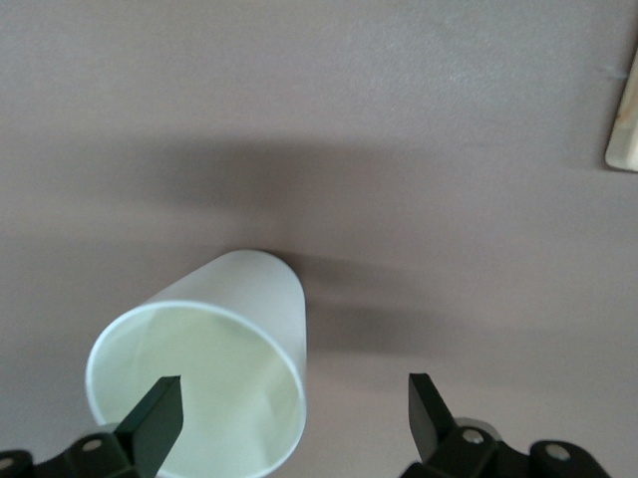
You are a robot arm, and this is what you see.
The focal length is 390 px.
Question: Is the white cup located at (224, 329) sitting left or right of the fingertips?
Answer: Left.

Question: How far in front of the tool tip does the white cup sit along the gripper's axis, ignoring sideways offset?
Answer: Around 41 mm.

